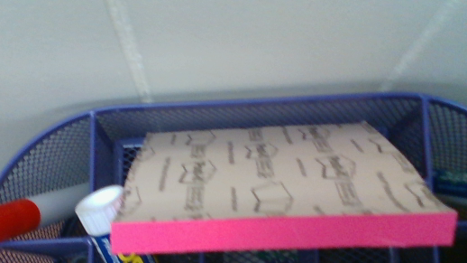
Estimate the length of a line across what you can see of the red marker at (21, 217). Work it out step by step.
Actual span ≈ 1.5 cm
Endpoints: (17, 199), (26, 233)
Apparent span = √((26 - 17)² + (233 - 199)²) = 35 px
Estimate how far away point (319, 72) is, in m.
0.205
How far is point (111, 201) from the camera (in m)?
0.198
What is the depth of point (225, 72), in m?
0.202
